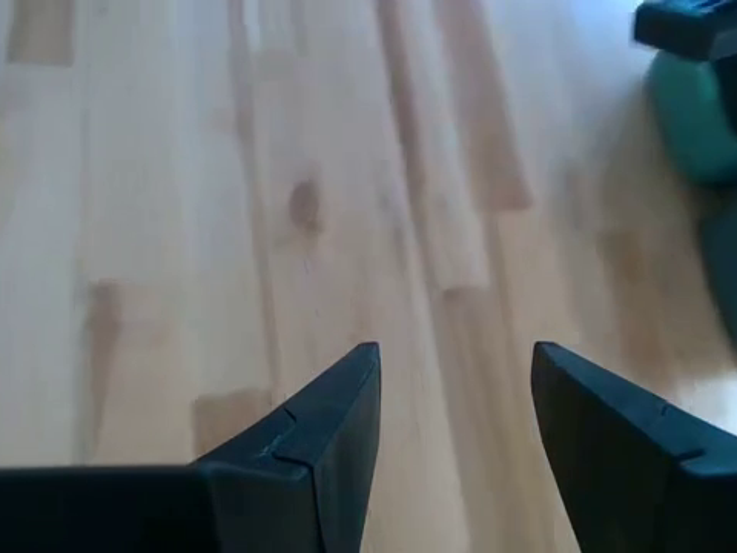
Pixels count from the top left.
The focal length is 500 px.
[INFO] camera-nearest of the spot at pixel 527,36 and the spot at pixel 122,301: spot at pixel 122,301
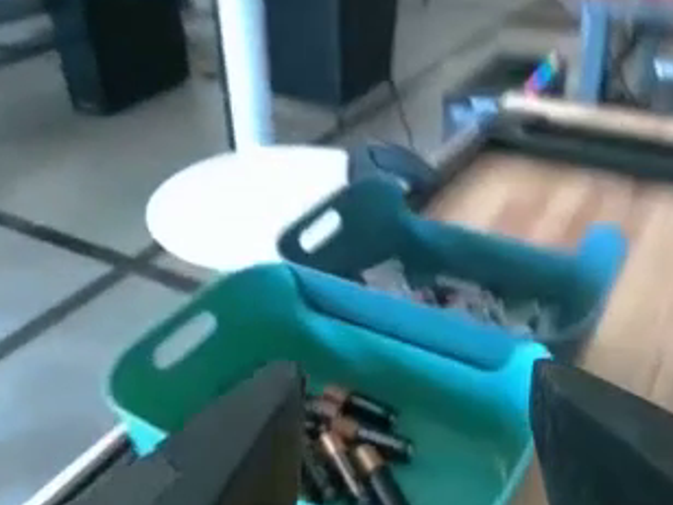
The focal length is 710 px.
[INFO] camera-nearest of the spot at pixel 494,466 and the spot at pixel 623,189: spot at pixel 494,466
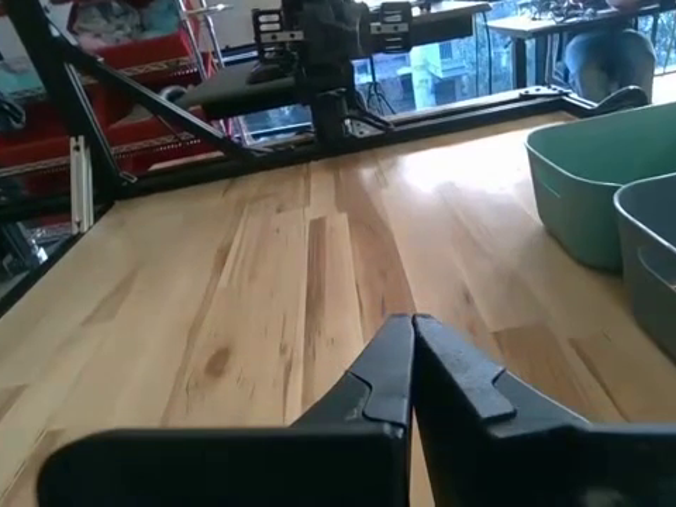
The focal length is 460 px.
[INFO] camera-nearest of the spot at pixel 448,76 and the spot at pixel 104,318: spot at pixel 104,318
